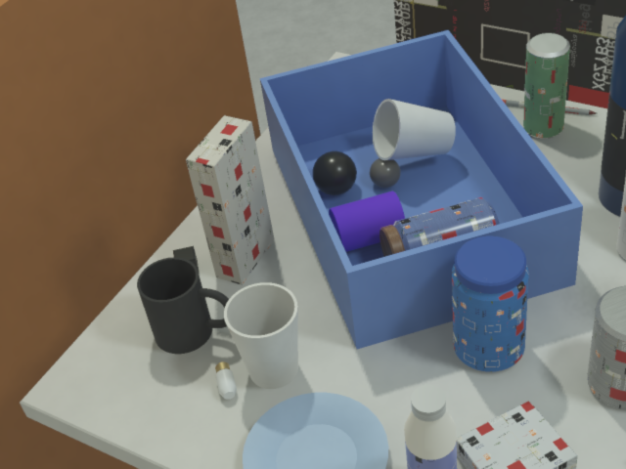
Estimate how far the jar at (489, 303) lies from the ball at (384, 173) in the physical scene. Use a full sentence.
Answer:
The Euclidean distance from the ball at (384, 173) to the jar at (489, 303) measures 326 mm.
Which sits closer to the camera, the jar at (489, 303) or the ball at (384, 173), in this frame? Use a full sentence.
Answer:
Between the ball at (384, 173) and the jar at (489, 303), the nearer to the camera turns out to be the jar.
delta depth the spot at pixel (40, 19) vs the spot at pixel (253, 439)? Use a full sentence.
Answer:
Measured from the camera, the spot at pixel (40, 19) sits behind the spot at pixel (253, 439) by 216 mm.
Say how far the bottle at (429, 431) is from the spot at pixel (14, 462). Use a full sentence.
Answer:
distance from the bottle at (429, 431) to the spot at pixel (14, 462) is roughly 771 mm
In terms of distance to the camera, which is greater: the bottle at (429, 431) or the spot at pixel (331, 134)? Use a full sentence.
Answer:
Of the pair the bottle at (429, 431) and the spot at pixel (331, 134), the one farther out is the spot at pixel (331, 134).
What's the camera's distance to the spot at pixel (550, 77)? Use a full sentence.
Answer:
The spot at pixel (550, 77) appears at a camera distance of 1240 mm.
